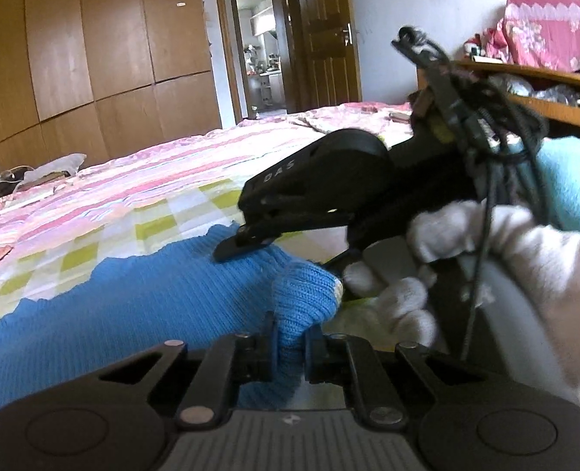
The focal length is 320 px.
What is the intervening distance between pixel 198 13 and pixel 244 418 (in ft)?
7.80

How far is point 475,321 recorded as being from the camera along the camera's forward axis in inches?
4.05

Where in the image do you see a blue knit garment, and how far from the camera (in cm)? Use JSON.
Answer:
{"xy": [124, 304], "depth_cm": 21.4}

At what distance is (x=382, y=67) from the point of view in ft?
6.80

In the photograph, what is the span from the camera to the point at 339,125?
899mm

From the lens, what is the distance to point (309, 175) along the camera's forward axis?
154mm

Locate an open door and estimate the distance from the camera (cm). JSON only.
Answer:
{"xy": [324, 35], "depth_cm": 236.4}

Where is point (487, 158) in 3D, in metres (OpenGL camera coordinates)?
(0.078, 0.031, -0.107)

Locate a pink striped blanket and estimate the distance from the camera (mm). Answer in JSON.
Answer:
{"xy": [115, 187], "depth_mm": 660}

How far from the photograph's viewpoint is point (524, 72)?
37.15 inches

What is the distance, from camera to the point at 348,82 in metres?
2.35

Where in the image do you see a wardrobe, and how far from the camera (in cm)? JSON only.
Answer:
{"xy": [94, 53], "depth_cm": 153.8}

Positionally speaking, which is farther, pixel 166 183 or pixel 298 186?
pixel 166 183

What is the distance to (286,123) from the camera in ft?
3.27

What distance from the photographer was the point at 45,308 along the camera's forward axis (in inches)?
9.31

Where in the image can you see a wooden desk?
(569,105)

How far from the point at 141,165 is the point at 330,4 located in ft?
7.50

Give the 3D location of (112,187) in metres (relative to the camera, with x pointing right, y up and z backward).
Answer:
(-0.414, 0.114, -0.666)

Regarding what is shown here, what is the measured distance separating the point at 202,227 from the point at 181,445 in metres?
0.33

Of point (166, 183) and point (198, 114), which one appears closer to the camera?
point (166, 183)

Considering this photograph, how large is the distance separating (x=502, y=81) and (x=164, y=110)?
1.96 metres

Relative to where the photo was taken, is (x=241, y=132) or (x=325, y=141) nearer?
(x=325, y=141)
